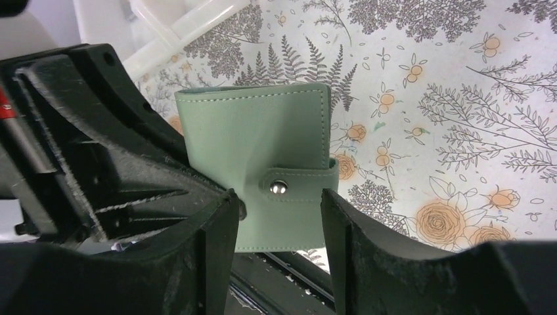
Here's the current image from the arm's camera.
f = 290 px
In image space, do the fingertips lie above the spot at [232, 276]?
Yep.
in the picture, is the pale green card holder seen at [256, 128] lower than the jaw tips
Nope.
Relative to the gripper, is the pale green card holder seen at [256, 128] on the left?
Yep.
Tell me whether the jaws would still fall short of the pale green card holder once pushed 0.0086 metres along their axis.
Yep.
